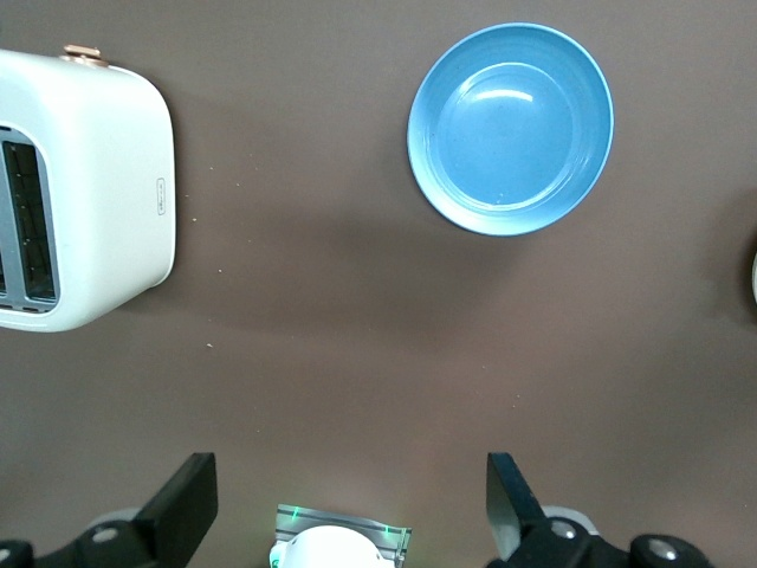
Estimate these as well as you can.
(1) Compared with the jaws, is the blue plate seen at (511, 124) on the left or the right?
Solution: right
(2) Relative to the claw's center line in the wrist camera, how far up or down is the blue plate seen at (511, 124)?
Solution: up: 20.1 centimetres
(3) how far is the blue plate seen at (511, 124) in front of gripper along the direction its pointing
Solution: 31.7 centimetres
